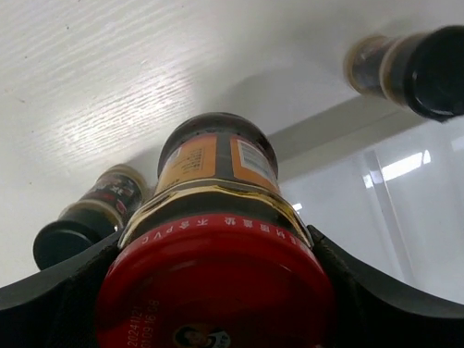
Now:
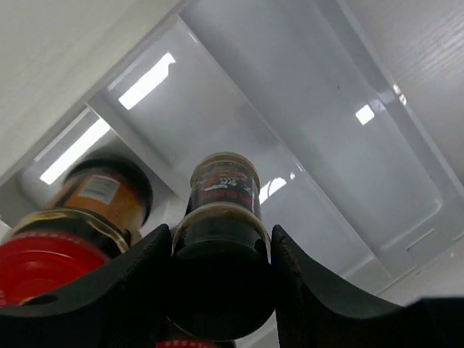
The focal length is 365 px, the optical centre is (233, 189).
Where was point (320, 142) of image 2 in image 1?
[431, 269]
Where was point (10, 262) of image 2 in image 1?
moved
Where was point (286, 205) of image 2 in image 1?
hidden
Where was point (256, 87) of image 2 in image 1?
[397, 210]
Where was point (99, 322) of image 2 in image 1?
on the gripper
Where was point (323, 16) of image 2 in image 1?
out of view
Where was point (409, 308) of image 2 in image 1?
on the gripper
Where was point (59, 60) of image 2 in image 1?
hidden
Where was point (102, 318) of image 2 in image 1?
on the gripper
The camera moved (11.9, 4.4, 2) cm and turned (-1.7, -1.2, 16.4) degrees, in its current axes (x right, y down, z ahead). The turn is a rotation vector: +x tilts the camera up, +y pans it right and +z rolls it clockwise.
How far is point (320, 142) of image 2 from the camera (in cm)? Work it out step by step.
Same point in image 1: (431, 269)
Lens distortion: small
With the camera's turn undone = (431, 269) rotated by (1.7, 1.2, -16.4) degrees = (453, 198)
Shift in x = 453 - 320 = 133 px
Pixels from centre = 453 - 233 = 220 px
Depth = (focal length · move right - pixels from centre · move ahead) / shift = (365 · 11.9 - 220 · 2) / 133 = (4343.5 - 440) / 133 = 3903.5 / 133 = 29.3 cm
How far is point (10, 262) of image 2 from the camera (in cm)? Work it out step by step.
Same point in image 1: it moved, so can't triangulate
Estimated depth ≈ 15.6 cm
